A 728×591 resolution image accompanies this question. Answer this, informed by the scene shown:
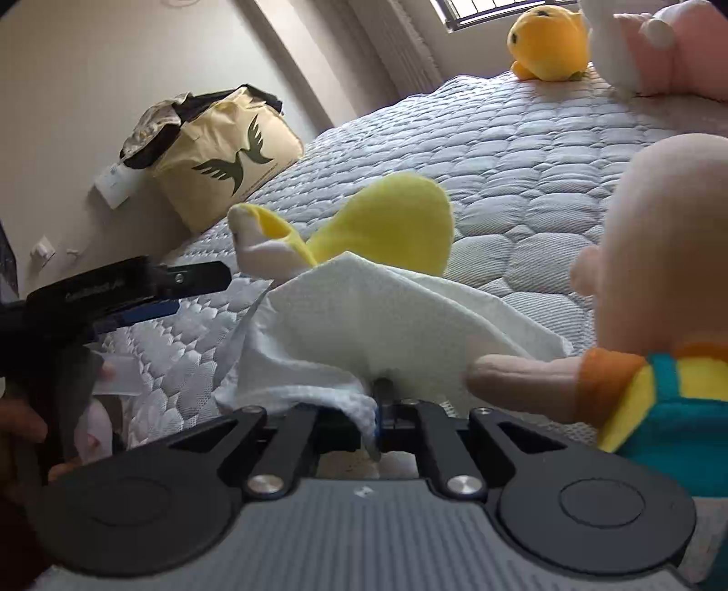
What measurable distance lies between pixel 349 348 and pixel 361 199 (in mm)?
126

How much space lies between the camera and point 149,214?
3.766 ft

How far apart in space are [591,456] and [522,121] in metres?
0.606

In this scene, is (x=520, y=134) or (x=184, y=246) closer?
(x=520, y=134)

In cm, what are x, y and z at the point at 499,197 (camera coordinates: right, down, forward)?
(14.5, -11.4, 32.7)

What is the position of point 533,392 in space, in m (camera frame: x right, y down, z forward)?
(0.059, 0.030, 0.104)

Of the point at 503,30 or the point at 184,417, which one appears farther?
the point at 503,30

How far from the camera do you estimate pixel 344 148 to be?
0.953 meters

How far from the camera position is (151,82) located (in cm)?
102.5

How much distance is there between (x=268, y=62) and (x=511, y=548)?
6.540 ft

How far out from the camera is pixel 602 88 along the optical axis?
46.2cm

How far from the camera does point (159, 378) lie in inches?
15.25

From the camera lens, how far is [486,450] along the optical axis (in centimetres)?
7.2

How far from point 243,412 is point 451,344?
0.078m

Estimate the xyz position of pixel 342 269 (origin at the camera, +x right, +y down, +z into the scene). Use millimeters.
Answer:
(-8, -14, 130)

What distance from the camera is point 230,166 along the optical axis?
97.5 cm

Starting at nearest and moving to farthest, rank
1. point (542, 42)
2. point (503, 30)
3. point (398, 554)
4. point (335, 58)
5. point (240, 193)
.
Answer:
point (398, 554)
point (542, 42)
point (240, 193)
point (503, 30)
point (335, 58)

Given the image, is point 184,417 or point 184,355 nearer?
point 184,417

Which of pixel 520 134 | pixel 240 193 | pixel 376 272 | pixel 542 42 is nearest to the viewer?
pixel 376 272

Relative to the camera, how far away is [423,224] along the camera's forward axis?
0.699ft

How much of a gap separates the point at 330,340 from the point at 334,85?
6.516 feet

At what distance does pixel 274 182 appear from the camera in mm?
1063

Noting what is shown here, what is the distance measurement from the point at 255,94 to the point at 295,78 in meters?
0.611
